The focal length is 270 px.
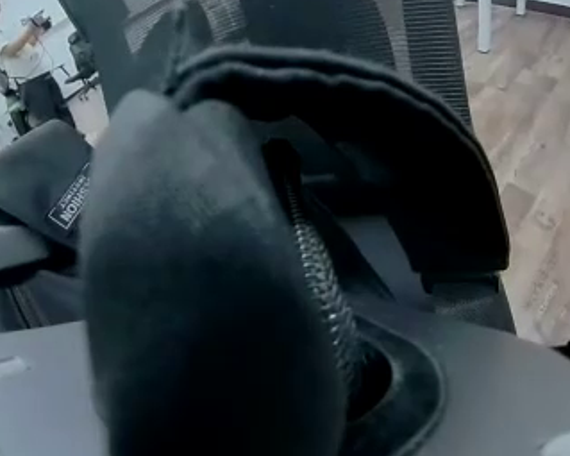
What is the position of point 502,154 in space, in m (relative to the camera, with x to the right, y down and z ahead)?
(0.753, -0.201, 0.770)

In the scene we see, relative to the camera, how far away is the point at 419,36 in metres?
0.17

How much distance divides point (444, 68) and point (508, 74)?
1.32 metres

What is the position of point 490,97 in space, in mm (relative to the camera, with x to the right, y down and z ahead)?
(901, -495, 911)

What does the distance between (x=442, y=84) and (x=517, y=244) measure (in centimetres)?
67.6

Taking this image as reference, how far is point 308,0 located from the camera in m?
0.18

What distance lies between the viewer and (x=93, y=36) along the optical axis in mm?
263

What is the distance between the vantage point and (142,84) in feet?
0.92

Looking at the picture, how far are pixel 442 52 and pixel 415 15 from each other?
0.130 ft

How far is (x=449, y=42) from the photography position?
167mm

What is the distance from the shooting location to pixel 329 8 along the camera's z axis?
184 mm

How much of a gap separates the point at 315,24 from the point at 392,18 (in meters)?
0.07

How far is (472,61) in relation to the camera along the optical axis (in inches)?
41.93

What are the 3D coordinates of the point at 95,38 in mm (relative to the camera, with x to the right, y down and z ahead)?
(-272, -247, 264)

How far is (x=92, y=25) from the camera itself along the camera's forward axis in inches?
10.06

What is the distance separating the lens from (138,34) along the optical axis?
0.25 m
